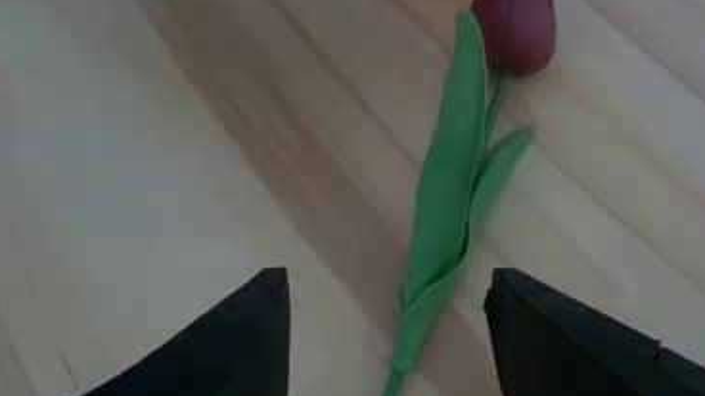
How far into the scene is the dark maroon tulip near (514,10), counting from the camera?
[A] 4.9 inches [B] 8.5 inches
B
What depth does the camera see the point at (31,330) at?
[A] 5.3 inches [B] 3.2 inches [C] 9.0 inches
C
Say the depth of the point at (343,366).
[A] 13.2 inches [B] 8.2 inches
B
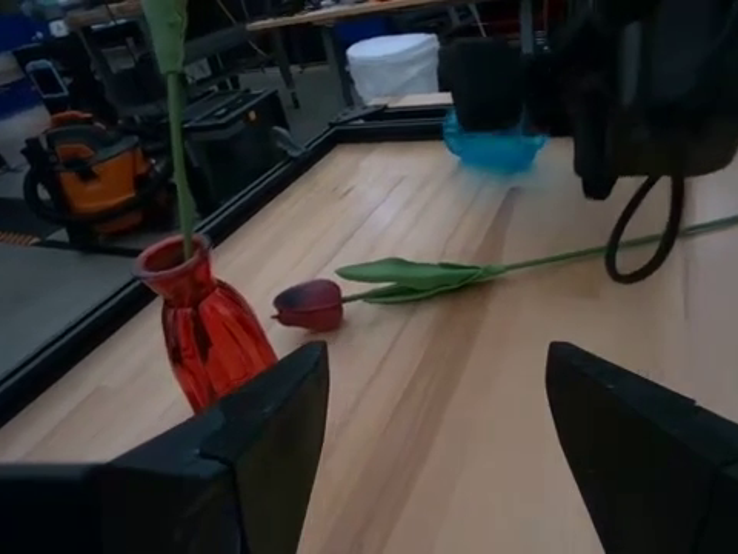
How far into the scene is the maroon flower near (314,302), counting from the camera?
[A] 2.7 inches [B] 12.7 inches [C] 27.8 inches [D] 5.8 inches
B
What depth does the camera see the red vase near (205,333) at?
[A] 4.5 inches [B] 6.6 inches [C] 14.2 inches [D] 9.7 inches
D
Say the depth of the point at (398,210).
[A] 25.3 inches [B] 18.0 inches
B
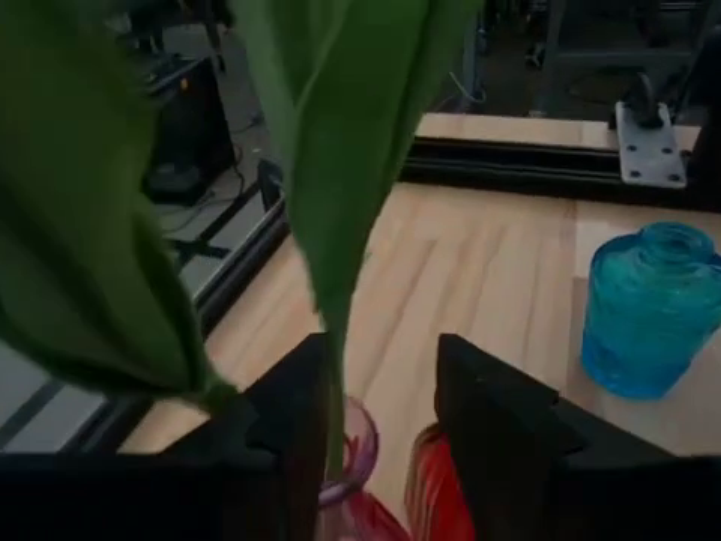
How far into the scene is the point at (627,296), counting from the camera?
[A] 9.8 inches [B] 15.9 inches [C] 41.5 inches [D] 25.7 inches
A
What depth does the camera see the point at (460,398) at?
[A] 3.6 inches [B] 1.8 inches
A
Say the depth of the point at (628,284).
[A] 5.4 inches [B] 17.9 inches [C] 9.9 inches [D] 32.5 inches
C
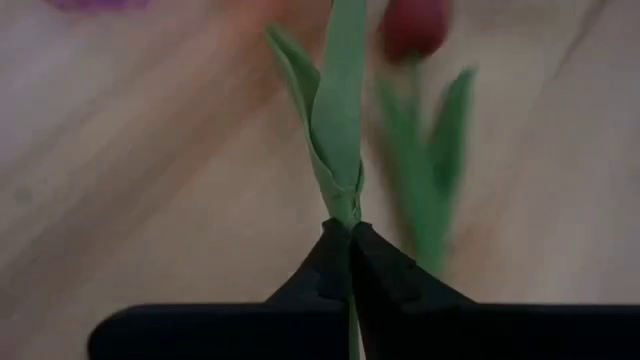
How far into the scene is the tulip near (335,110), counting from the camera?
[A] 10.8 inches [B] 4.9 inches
B
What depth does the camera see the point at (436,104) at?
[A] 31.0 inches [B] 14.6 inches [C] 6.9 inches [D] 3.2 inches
C
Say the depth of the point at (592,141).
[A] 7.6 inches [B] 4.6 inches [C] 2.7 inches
A
